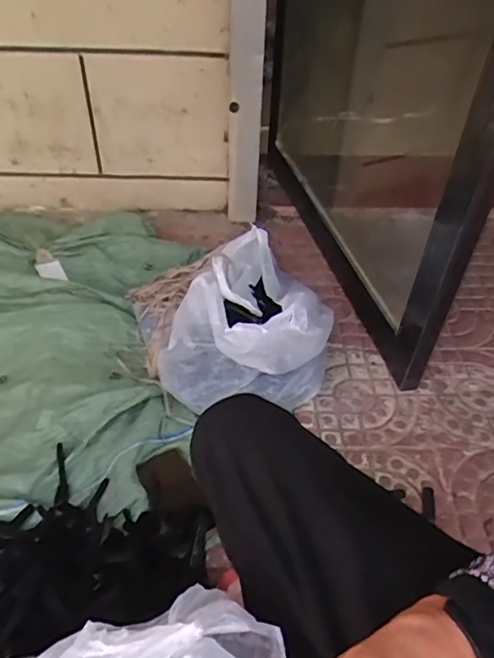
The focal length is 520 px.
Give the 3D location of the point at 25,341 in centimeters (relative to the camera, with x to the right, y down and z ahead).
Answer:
(-45.2, 2.5, 106.3)

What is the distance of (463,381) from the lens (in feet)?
3.711

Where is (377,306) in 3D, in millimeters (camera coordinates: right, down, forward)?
(262, -45, 1042)

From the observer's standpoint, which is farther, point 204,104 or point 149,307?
point 204,104

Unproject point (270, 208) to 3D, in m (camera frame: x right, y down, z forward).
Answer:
(0.067, -0.346, 1.490)

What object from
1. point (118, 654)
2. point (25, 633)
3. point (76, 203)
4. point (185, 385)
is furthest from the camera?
point (76, 203)

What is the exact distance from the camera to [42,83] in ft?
4.035

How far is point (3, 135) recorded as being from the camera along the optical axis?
1.341m

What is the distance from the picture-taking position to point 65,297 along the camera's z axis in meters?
1.127

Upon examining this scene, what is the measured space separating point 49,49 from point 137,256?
0.492 m

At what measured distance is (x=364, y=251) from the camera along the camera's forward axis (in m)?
1.440

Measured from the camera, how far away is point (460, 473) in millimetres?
950

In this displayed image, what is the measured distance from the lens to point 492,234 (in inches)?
65.99

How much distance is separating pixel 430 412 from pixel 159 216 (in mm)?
871

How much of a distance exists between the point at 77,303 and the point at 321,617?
2.871 ft

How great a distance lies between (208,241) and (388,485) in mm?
782

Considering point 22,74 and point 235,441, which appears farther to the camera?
point 22,74

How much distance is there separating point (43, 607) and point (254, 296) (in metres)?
0.669

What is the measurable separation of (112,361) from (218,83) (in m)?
0.686

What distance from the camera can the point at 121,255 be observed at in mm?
1253

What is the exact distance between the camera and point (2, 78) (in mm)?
1206

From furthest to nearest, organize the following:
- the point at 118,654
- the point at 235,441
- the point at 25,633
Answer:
1. the point at 25,633
2. the point at 235,441
3. the point at 118,654
